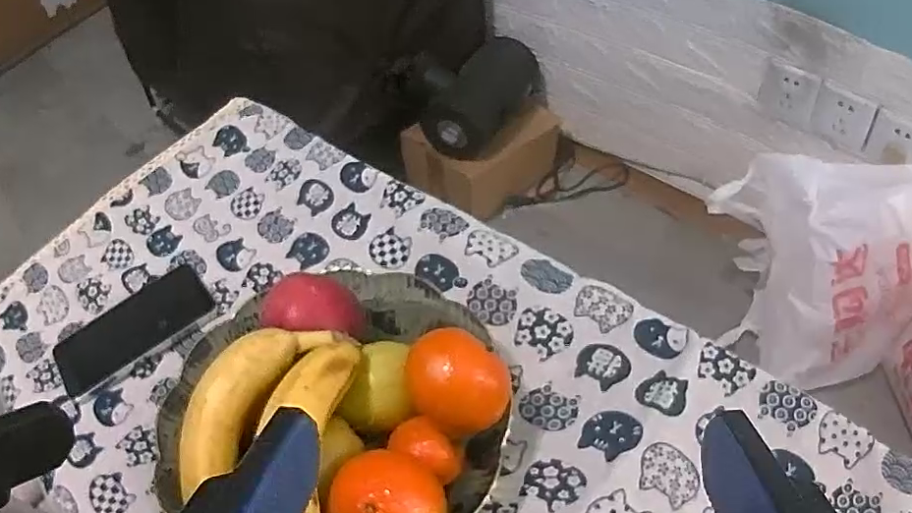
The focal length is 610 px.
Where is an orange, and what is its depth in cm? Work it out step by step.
Position in the image: (458, 383)
Opposite edges: (412, 344), (498, 420)
Size in the image = √((498 − 412)² + (420 − 344)²) = 115 px
True size ≈ 6.5 cm
Depth = focal length × true size ÷ size in the image = 610 × 6.5 ÷ 115 = 34.5 cm
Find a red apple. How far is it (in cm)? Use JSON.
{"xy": [300, 304], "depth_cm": 38.7}
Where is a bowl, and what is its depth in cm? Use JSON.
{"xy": [403, 308], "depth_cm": 46.6}
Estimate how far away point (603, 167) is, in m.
1.090
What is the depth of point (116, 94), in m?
1.477
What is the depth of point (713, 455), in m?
0.105
